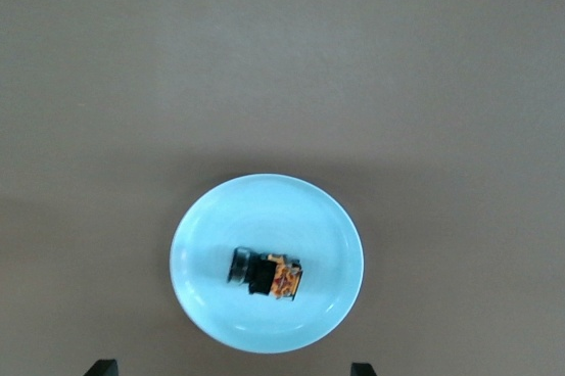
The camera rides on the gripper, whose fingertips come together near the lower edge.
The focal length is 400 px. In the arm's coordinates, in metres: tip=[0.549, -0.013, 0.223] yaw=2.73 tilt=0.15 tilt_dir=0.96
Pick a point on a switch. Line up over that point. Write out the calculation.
Switch: at (267, 274)
Where the gripper would land: (257, 228)
Error right in the image ≈ 0.009 m
Error up in the image ≈ -0.036 m
Image right, in the arm's axes = (cos(yaw), sin(yaw)) = (cos(2.73), sin(2.73)) = (-0.916, 0.400)
Image up, in the arm's axes = (-sin(yaw), cos(yaw)) = (-0.400, -0.916)
Move = error right × image right + error up × image up = 0.009 × (-0.916, 0.400) + (-0.036) × (-0.400, -0.916) = (0.006, 0.037) m
New position = tip + move = (0.549, -0.013) + (0.006, 0.037) = (0.555, 0.024) m
Distance to move = √(0.006² + 0.037²) = 0.037 m
Lined up already (within 0.02 m)? 0.037 ≥ 0.02, so no
